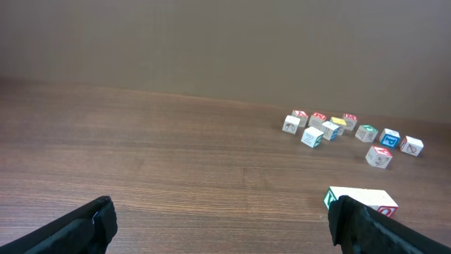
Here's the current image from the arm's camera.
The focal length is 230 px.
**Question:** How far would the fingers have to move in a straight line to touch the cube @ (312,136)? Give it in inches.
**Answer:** 16.3in

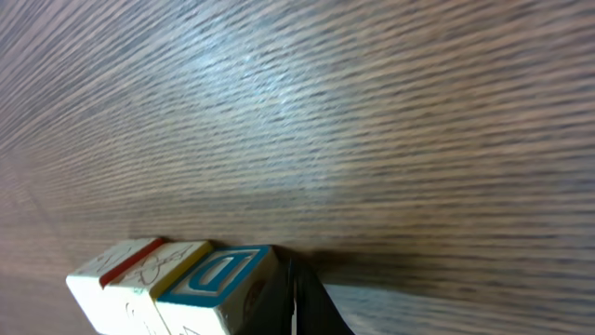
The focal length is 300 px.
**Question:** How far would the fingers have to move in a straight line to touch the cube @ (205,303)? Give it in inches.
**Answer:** 1.1in

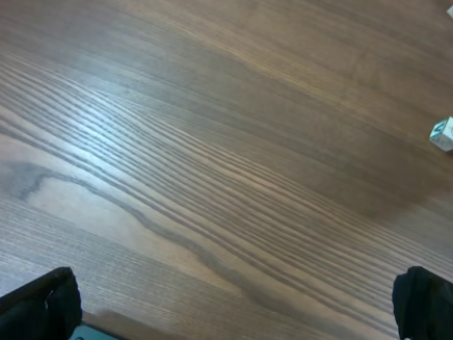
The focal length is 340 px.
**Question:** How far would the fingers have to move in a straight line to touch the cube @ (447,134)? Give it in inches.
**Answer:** 17.3in

